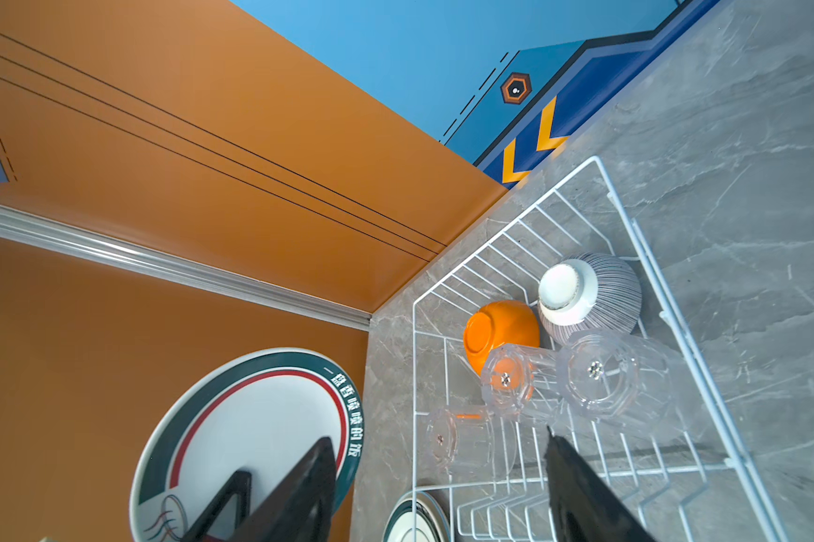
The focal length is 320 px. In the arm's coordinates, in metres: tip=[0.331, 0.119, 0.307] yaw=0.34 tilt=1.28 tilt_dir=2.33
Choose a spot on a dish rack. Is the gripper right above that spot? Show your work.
Dish rack: at (689, 487)
Where the gripper would land: (752, 478)
Offset right in the image ~ -0.044 m
Offset up in the image ~ -0.004 m
Image right, in the arm's axes = (cos(yaw), sin(yaw)) = (cos(0.34), sin(0.34)) = (0.943, 0.333)
Image up, in the arm's axes = (-sin(yaw), cos(yaw)) = (-0.333, 0.943)
Move = offset right * image right + offset up * image up = -0.044 * (0.943, 0.333) + (-0.004) * (-0.333, 0.943) = (-0.040, -0.018) m
New position = tip + move = (0.331, 0.119) + (-0.040, -0.018) = (0.291, 0.101) m
Distance to move = sqrt((-0.040)**2 + (-0.018)**2) = 0.044 m
Lined up (within 0.02 m)? 0.044 >= 0.02, so no
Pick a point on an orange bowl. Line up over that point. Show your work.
Orange bowl: at (505, 323)
Where the gripper would land: (752, 478)
Offset right in the image ~ -0.156 m
Offset up in the image ~ 0.164 m
Image right, in the arm's axes = (cos(yaw), sin(yaw)) = (cos(0.34), sin(0.34)) = (0.943, 0.333)
Image up, in the arm's axes = (-sin(yaw), cos(yaw)) = (-0.333, 0.943)
Move = offset right * image right + offset up * image up = -0.156 * (0.943, 0.333) + 0.164 * (-0.333, 0.943) = (-0.202, 0.103) m
New position = tip + move = (0.331, 0.119) + (-0.202, 0.103) = (0.129, 0.222) m
Distance to move = sqrt((-0.202)**2 + 0.103**2) = 0.227 m
Already lined up (within 0.02 m)? 0.227 >= 0.02, so no
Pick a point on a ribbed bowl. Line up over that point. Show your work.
Ribbed bowl: at (614, 313)
Where the gripper would land: (752, 478)
Offset right in the image ~ -0.033 m
Offset up in the image ~ 0.128 m
Image right, in the arm's axes = (cos(yaw), sin(yaw)) = (cos(0.34), sin(0.34)) = (0.943, 0.333)
Image up, in the arm's axes = (-sin(yaw), cos(yaw)) = (-0.333, 0.943)
Move = offset right * image right + offset up * image up = -0.033 * (0.943, 0.333) + 0.128 * (-0.333, 0.943) = (-0.074, 0.110) m
New position = tip + move = (0.331, 0.119) + (-0.074, 0.110) = (0.257, 0.229) m
Distance to move = sqrt((-0.074)**2 + 0.110**2) = 0.133 m
Already lined up (within 0.02 m)? 0.133 >= 0.02, so no
